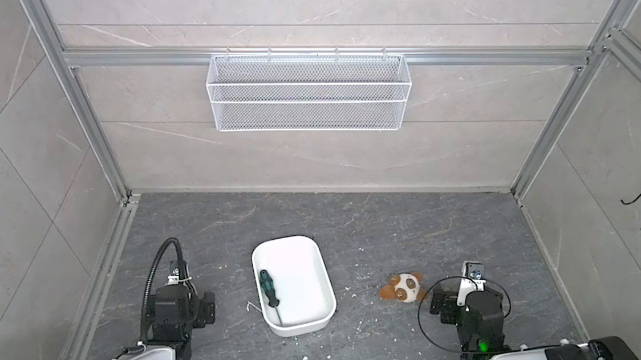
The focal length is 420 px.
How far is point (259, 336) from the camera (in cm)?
94.1
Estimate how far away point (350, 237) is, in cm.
112.4
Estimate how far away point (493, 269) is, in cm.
106.6
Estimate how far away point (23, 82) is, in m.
0.833
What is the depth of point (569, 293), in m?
1.068
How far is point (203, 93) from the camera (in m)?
0.870
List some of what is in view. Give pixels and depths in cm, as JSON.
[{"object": "white wire mesh basket", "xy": [242, 96], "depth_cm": 90.0}]
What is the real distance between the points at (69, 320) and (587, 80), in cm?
135.0
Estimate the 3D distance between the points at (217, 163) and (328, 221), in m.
0.356
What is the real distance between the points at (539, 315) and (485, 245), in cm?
21.8
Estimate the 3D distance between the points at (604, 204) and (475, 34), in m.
0.485
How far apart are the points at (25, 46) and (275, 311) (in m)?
0.759
